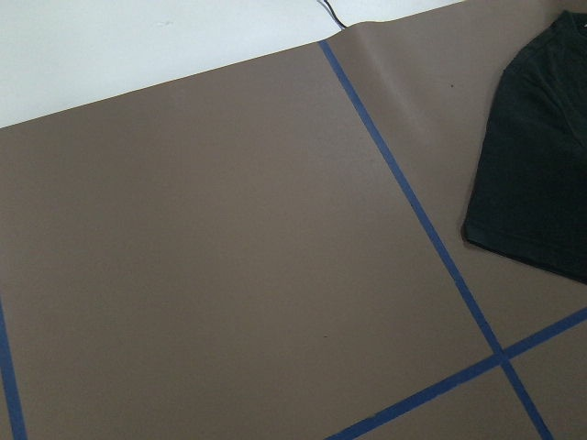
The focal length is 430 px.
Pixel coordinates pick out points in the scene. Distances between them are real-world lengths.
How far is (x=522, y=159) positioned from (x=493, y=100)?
82mm

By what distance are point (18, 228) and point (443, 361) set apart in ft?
1.364

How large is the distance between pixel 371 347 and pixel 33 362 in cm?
29.4

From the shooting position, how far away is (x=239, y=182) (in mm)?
441

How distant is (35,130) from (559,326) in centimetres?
56.2

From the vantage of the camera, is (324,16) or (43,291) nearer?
(43,291)

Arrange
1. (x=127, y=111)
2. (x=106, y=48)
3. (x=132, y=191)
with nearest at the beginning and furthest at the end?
(x=132, y=191)
(x=127, y=111)
(x=106, y=48)

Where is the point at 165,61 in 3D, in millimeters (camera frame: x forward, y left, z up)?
(614, 185, 231)

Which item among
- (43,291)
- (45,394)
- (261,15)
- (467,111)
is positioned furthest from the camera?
(261,15)

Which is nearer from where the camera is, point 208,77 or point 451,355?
point 451,355

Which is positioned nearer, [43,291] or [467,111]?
[43,291]

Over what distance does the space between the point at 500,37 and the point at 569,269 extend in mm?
309

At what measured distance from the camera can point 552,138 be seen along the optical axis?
487mm

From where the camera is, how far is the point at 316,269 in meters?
0.412

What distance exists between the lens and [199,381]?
0.367m

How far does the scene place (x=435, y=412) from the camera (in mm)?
373

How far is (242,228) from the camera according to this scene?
42.2cm

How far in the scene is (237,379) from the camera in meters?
0.370

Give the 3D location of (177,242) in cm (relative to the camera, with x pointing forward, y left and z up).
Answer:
(41.2, 11.2, -1.9)

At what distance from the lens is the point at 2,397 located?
35.0 cm

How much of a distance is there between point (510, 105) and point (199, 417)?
47.2 centimetres

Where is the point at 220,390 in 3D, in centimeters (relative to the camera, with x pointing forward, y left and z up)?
(36.6, 6.3, -14.4)

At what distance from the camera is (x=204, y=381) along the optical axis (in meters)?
0.367
